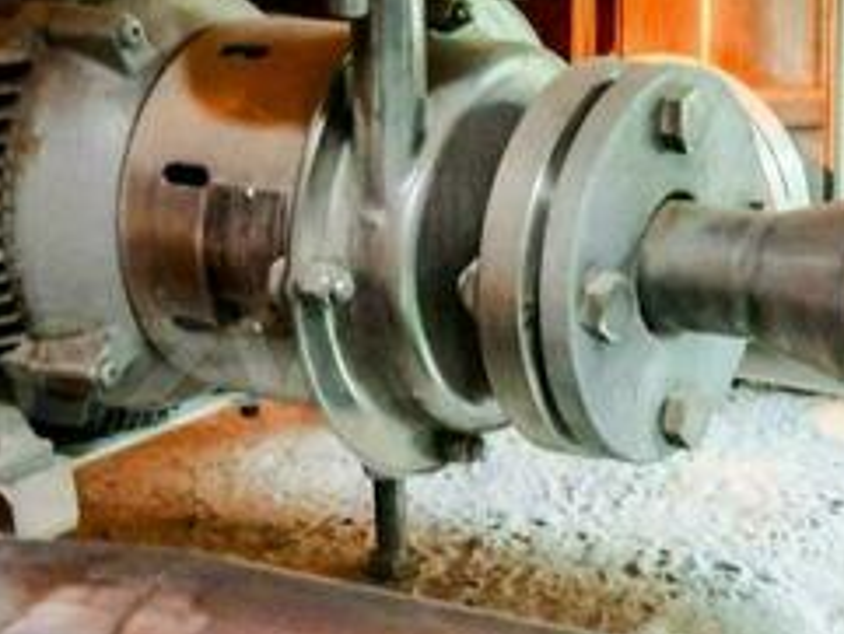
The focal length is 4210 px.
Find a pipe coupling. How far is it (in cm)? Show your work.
Pixel: (597, 243)
Opposite edges: (565, 446), (663, 61)
Size in pixels = sqrt((663 - 565)^2 + (446 - 61)^2) = 397 px
Physical size ≈ 18.2 cm
Depth = focal length * physical size / size in pixels = 4210 * 18.2 / 397 = 193.0 cm
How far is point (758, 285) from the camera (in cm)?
193.8
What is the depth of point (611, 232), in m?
1.915
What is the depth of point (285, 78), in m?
1.975
